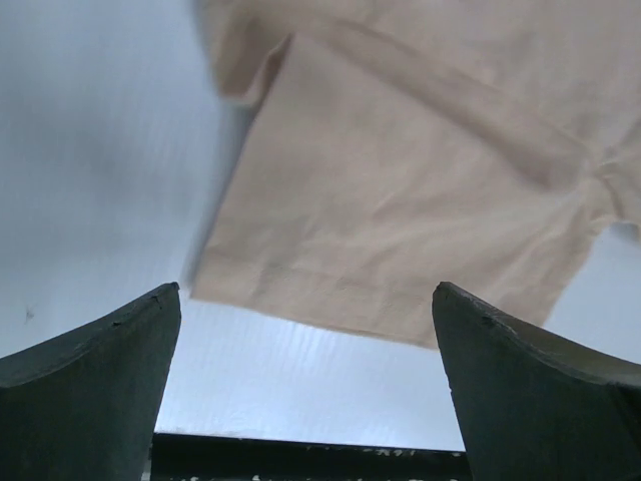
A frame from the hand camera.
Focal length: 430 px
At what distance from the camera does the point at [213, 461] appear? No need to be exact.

About 203 mm.

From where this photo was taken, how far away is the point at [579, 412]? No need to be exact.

Around 70 mm.

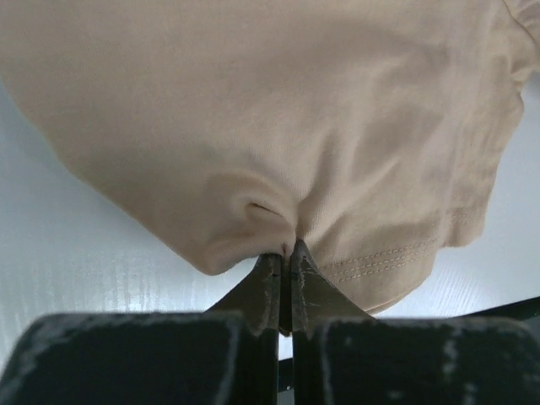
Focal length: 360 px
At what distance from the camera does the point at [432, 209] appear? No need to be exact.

About 170 mm.

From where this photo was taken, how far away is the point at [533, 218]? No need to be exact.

Around 223 mm.

